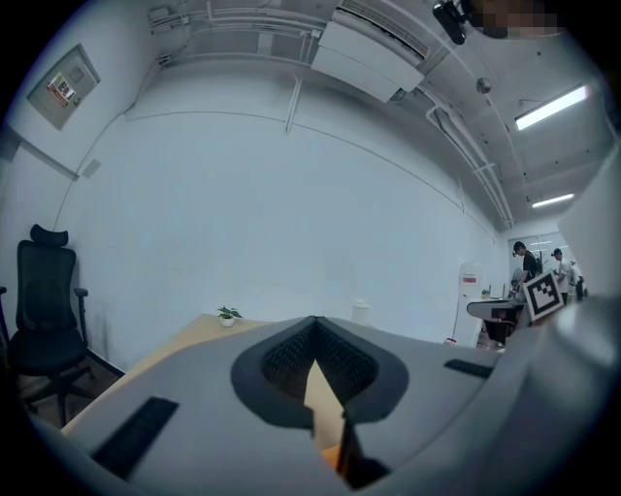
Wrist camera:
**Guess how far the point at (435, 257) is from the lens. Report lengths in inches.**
48.1 inches

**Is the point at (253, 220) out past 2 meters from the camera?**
no

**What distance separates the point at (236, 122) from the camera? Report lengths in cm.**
78.0 centimeters

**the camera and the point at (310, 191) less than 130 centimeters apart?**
yes

